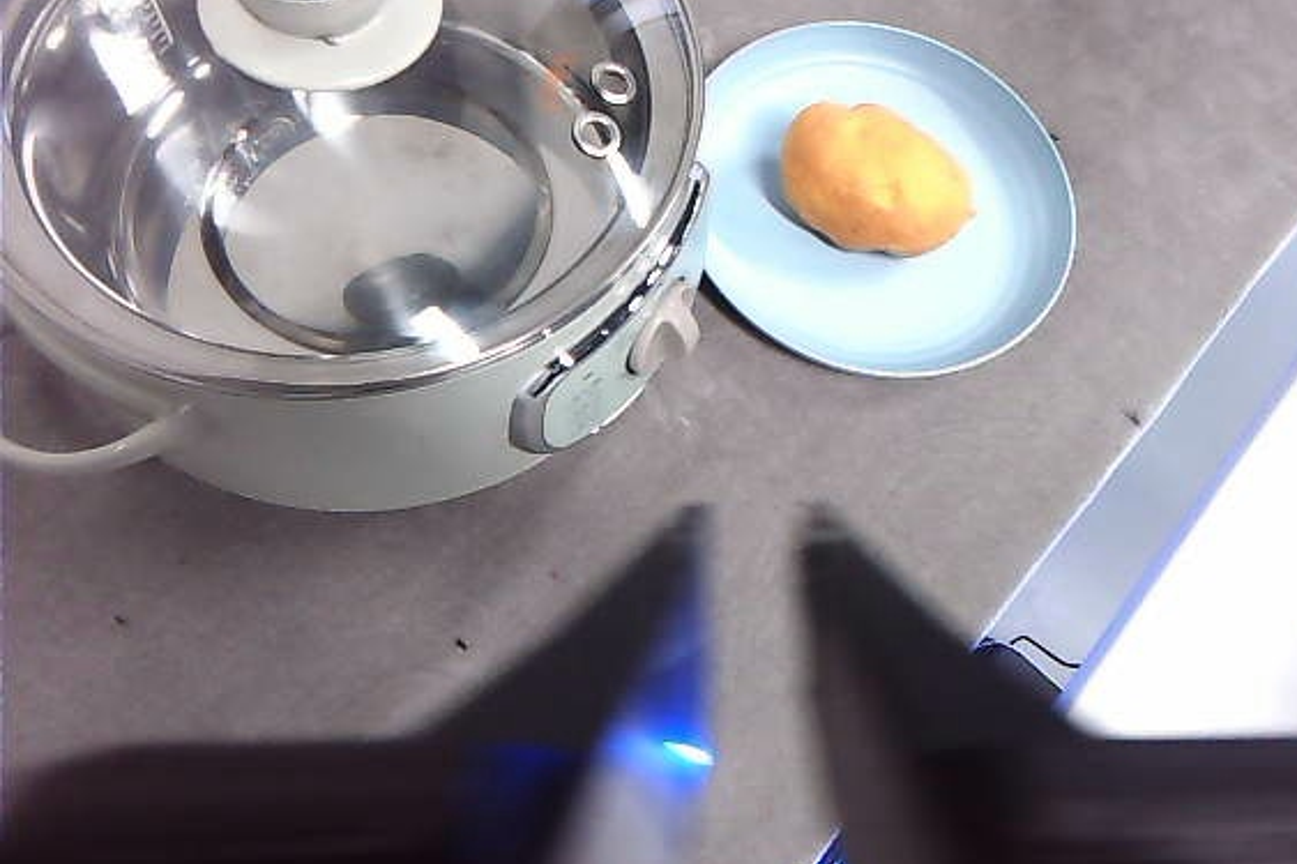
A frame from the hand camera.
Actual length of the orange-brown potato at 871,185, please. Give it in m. 0.090 m
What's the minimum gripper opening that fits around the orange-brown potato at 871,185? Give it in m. 0.063 m
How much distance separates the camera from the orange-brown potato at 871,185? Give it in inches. 18.3 in
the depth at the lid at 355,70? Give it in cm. 31.4 cm
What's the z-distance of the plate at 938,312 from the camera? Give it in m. 0.496 m
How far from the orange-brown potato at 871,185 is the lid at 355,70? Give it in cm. 22.9 cm
